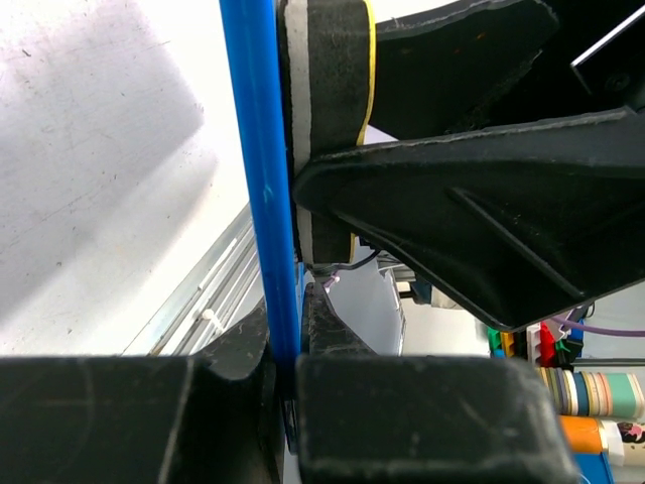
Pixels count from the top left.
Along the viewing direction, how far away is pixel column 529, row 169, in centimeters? About 8.2 centimeters from the camera.
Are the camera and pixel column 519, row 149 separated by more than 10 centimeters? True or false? False.
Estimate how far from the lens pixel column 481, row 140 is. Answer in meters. 0.085 meters, roughly.
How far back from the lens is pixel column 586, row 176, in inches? Roughly 3.4 inches.
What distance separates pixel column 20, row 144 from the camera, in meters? Depth: 0.204 meters.
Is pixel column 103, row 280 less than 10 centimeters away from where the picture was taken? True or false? False.
